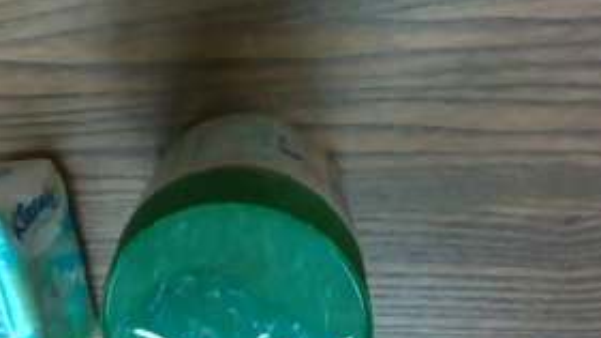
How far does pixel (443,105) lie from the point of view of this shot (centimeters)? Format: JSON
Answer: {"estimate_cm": 24.0}
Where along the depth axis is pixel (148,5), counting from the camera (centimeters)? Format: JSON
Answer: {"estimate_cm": 22.4}
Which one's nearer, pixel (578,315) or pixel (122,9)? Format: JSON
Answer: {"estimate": "pixel (122,9)"}
